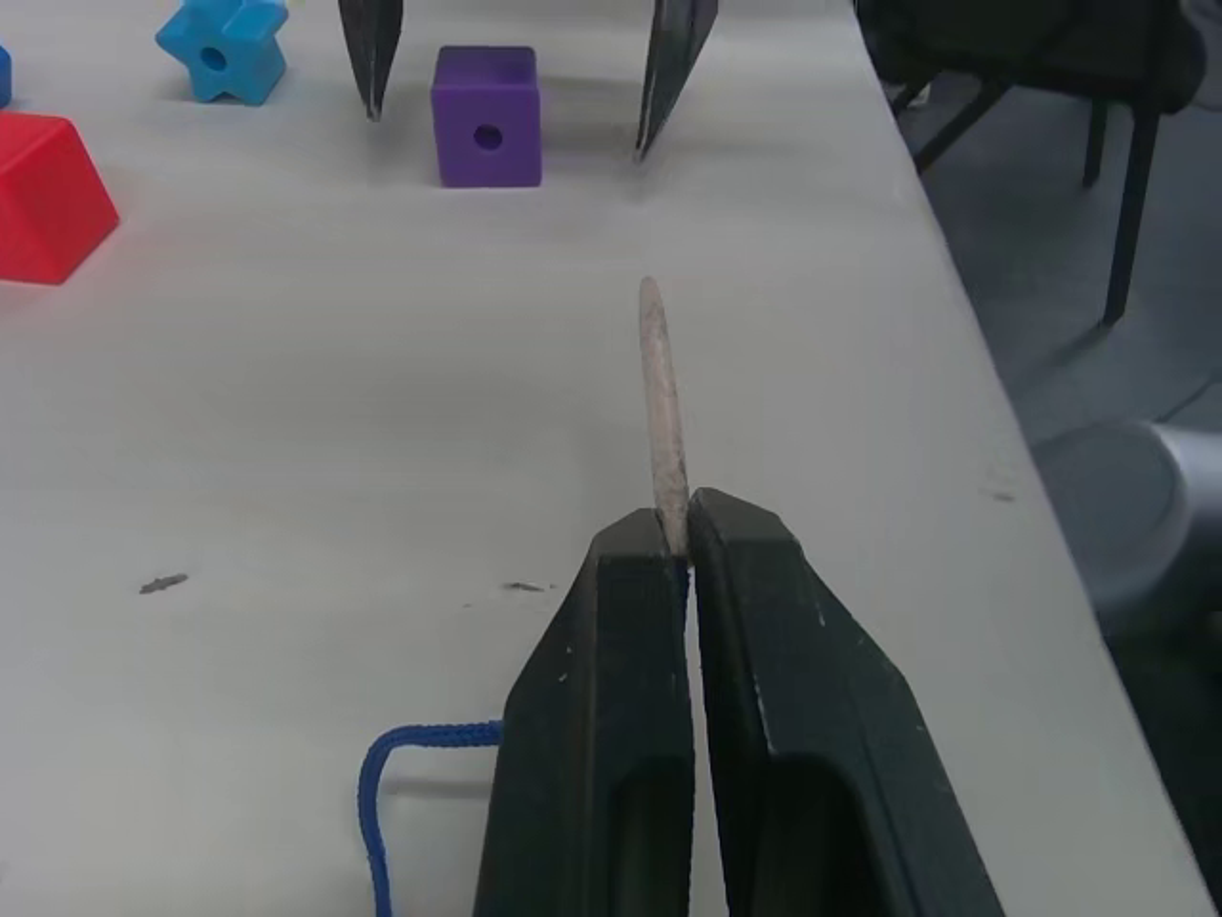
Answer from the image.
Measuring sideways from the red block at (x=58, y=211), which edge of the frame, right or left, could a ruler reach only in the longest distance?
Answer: right
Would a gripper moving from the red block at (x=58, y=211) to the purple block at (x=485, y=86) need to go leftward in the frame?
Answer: no
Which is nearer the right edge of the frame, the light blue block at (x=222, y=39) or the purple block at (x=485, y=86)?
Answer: the purple block
